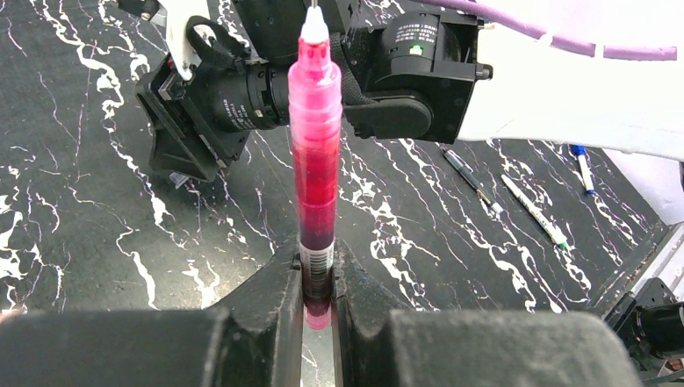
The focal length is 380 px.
The extra depth of pixel (20,174) over pixel (606,139) is 7.1 centimetres.
Seen from the camera, of pixel (158,245) and pixel (630,261) the further one is pixel (630,261).
The camera sees pixel (559,80) at a depth of 22.7 centimetres.
The distance between the lens and pixel (456,102) is 23.7 centimetres.
The range from the camera to pixel (205,133) is 29.7 centimetres.
As the crow flies, pixel (158,245) to pixel (630,261) is 66.2 centimetres.
